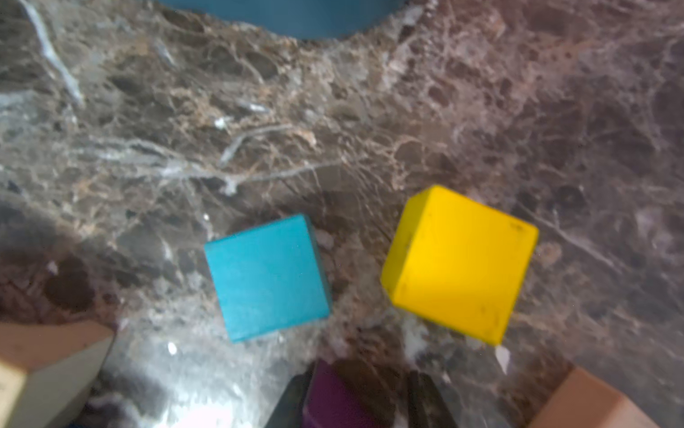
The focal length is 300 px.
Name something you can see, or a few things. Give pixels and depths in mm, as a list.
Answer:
- yellow cube (460, 265): 72 mm
- teal cube (268, 278): 87 mm

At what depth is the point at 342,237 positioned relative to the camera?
0.334ft

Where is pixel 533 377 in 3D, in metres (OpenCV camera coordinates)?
(0.065, 0.052, 0.098)

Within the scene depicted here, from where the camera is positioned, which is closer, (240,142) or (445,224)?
(445,224)

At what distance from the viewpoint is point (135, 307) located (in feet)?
0.336

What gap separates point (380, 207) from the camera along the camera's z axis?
0.102 m

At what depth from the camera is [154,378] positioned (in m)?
0.101

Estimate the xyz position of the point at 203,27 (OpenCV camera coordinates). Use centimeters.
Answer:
(-4.6, -5.8, 10.5)

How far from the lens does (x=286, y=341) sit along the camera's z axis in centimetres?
10.1

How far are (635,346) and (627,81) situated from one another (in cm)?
8.5

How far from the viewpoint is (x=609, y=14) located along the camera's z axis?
0.334 ft

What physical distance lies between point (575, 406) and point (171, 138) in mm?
152

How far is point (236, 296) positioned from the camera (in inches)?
3.46

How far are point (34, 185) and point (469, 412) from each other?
0.528 ft

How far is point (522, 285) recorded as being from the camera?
99mm

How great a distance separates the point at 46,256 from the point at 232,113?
7.5cm
